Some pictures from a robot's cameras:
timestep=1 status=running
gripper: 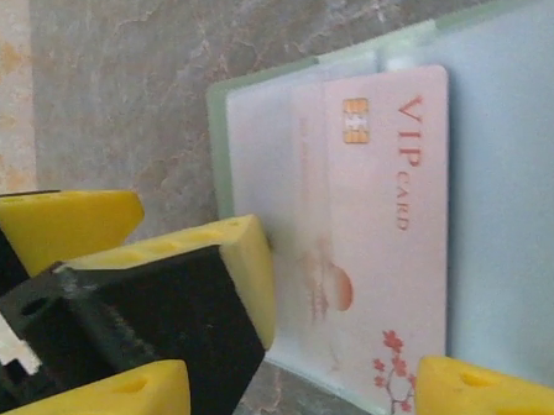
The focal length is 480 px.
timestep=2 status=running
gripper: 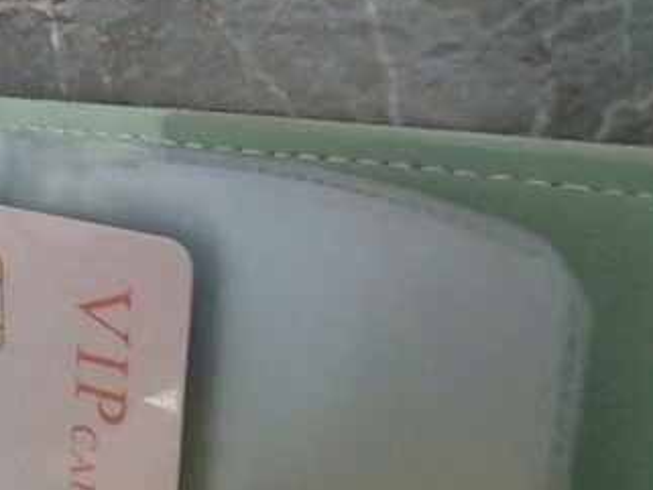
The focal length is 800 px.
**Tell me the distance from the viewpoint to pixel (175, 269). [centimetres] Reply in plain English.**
Estimated at 7.9 centimeters.

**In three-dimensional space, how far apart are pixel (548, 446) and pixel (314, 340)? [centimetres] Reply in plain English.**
My estimate is 2.4 centimeters.

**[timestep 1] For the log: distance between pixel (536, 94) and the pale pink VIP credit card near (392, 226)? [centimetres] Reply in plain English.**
My estimate is 4.5 centimeters.

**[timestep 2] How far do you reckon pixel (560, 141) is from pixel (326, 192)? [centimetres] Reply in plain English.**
It comes to 2.1 centimeters.

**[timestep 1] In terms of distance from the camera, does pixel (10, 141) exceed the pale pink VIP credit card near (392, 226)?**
Yes

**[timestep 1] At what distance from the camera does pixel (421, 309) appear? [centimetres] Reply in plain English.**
Depth: 11.7 centimeters.

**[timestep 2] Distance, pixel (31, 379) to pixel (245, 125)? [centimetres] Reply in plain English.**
Around 3.8 centimeters.

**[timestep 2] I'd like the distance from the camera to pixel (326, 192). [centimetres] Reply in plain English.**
Pixel (326, 192) sits about 7.7 centimeters away.

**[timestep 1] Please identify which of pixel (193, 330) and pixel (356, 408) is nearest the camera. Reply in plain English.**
That would be pixel (193, 330).

